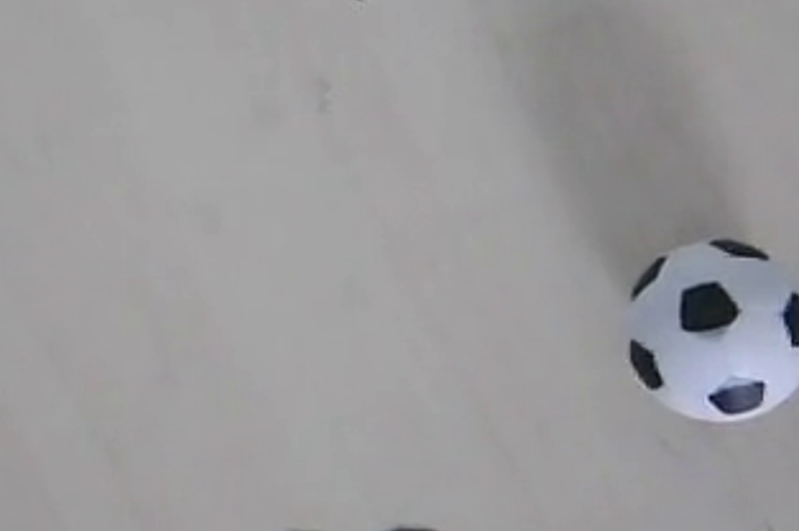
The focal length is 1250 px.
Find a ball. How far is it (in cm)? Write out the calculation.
Position in the image: (718, 320)
Opposite edges: (721, 241), (721, 422)
Span in the image = 422 − 241 = 181 px
Actual span ≈ 3.3 cm
Depth = focal length × actual span / span in the image = 1250 × 3.3 / 181 = 22.8 cm
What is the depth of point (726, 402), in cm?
22.8
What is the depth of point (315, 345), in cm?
28.4
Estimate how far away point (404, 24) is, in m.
0.29
